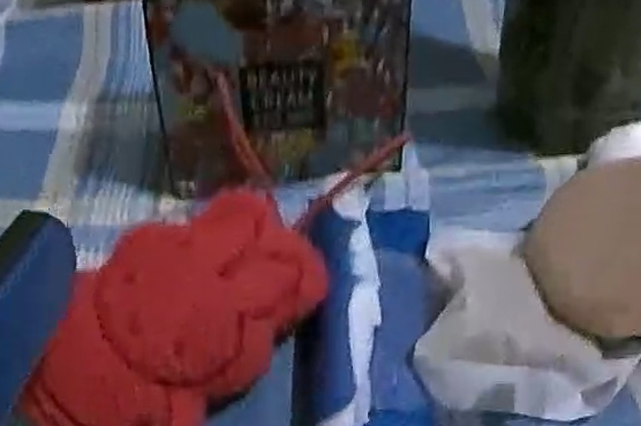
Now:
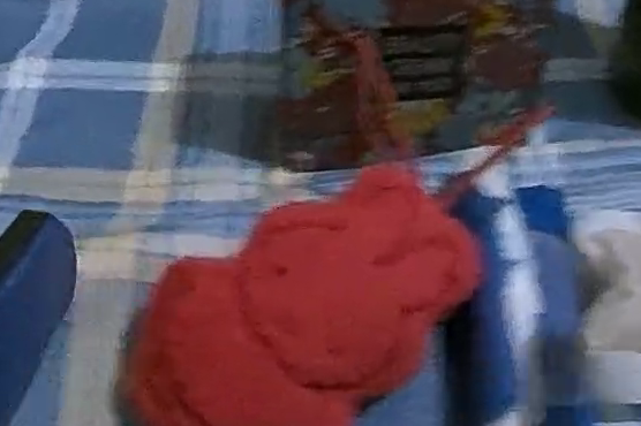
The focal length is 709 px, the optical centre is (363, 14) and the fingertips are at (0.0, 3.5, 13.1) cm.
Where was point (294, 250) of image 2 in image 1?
[143, 261]
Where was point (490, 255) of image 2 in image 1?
[339, 271]
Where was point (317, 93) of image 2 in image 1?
[192, 127]
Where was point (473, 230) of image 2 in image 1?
[322, 249]
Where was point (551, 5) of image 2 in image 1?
[410, 38]
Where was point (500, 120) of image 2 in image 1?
[370, 148]
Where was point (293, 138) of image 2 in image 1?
[175, 169]
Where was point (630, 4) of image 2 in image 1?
[504, 33]
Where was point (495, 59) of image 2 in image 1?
[352, 91]
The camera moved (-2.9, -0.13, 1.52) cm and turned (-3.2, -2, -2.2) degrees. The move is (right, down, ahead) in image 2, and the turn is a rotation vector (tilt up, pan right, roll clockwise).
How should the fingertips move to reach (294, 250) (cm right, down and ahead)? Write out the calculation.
In image 1: (143, 261)
Lens distortion: too large to triangulate
Depth ≈ 12.5 cm
Right of the camera ≈ -1.3 cm
Down from the camera ≈ 4.4 cm
From the fingertips = (right, down, depth) - fingertips = (-1.3, 4.4, 12.5) - (0.0, 3.5, 13.1) = (-1.3, 0.9, -0.6) cm
If I closed now, would that point be between the fingertips? yes
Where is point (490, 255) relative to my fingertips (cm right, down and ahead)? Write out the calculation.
In image 1: (339, 271)
Lens distortion: large, but it mostly cancels out here
With the camera's turn undone = (339, 271) rotated by (3.2, 2, 2.2) degrees = (355, 226)
Parallax in x = 355 - 490 = -135 px
Pixels from centre = 355 - 363 = -8 px
Depth = (focal length × move right - pixels from centre × move ahead) / parallax = (709 × (-2.9) - (-8) × 1.52) / (-135) = (-2056.1 - (-12.16)) / (-135) = -2043.94 / (-135) = 15.1 cm
Right of the camera ≈ 2.9 cm
Down from the camera ≈ 5.5 cm
From the fingertips = (right, down, depth) - fingertips = (2.9, 5.5, 15.1) - (0.0, 3.5, 13.1) = (2.9, 2.0, 2.0) cm
If I closed now, would that point be between the fingertips? no
